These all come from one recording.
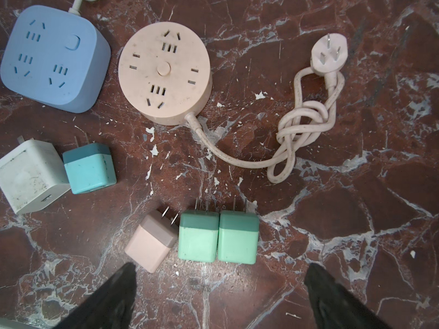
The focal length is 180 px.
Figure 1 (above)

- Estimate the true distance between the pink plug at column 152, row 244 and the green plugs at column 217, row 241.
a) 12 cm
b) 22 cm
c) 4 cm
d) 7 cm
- d
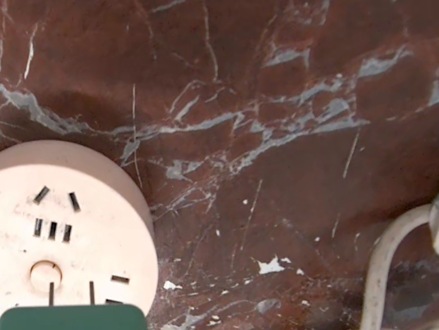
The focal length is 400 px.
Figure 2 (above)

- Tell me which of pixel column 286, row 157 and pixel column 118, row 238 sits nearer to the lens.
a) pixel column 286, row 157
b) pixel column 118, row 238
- b
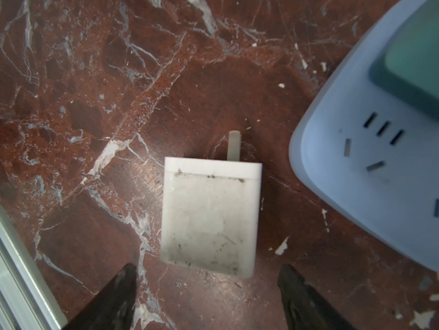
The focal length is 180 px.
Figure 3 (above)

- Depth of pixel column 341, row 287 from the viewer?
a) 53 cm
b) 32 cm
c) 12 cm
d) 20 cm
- c
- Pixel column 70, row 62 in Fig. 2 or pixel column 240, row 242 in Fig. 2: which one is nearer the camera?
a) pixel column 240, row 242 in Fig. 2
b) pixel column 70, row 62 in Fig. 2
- b
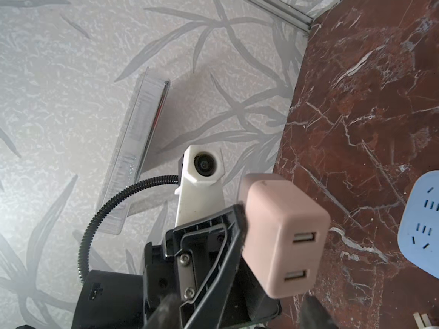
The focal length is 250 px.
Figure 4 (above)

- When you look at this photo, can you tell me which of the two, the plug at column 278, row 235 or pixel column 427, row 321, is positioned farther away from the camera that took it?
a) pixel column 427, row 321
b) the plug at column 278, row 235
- a
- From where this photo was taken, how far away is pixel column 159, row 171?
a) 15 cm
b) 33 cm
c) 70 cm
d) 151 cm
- c
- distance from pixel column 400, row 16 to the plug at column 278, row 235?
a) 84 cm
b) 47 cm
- b
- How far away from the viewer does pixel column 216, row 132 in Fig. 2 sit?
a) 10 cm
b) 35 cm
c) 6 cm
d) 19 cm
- d
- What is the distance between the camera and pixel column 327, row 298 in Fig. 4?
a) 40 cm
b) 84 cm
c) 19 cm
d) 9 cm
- a
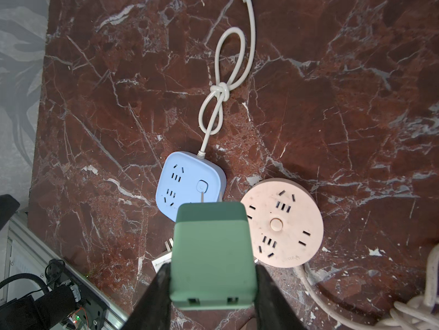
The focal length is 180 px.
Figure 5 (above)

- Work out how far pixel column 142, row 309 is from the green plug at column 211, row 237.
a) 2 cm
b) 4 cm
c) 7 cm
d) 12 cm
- b
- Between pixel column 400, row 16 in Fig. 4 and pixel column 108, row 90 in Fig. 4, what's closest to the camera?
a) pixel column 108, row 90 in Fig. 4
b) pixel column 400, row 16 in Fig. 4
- b
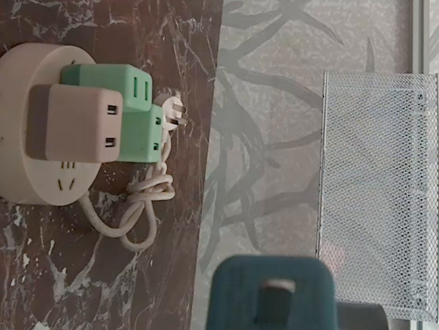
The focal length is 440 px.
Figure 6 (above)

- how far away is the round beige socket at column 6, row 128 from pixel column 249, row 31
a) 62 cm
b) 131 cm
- a
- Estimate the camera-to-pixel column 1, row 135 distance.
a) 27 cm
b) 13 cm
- a
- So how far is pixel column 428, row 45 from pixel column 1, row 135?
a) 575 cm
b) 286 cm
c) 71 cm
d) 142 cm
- c
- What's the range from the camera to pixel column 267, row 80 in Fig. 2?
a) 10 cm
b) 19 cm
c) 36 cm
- b
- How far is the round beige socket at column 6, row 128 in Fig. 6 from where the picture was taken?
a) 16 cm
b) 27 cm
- b
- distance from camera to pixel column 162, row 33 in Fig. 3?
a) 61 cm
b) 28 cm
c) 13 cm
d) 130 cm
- c
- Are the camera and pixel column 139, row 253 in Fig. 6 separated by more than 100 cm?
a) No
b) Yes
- a
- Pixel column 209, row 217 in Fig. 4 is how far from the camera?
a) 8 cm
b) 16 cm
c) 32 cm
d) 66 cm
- b
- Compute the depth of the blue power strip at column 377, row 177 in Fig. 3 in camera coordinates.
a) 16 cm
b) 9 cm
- b
